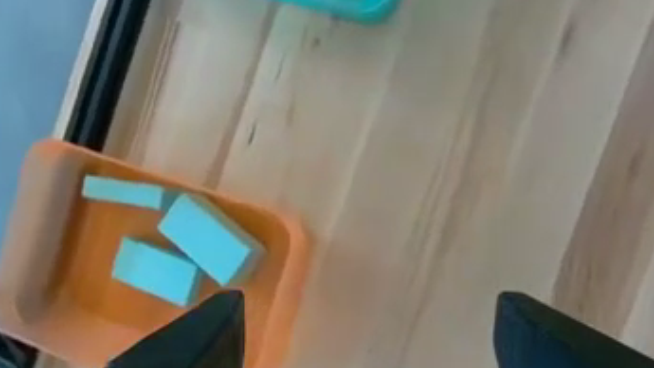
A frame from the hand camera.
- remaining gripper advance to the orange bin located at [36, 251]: 28 centimeters
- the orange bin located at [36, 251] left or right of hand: Left
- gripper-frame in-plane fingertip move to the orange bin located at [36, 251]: Left by 20 centimeters / down by 11 centimeters
